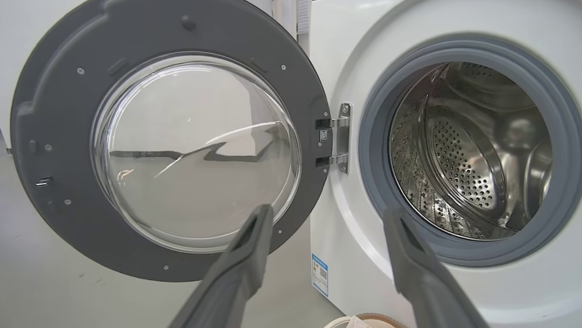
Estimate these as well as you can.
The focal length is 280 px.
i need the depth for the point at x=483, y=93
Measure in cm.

I'd say 63.0 cm.

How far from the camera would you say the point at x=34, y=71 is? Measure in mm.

363 mm or so.

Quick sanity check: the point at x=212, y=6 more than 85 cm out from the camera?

nope

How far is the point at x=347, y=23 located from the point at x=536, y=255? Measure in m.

Roughly 0.460 m in a straight line.

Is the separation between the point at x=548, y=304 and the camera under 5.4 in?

nope

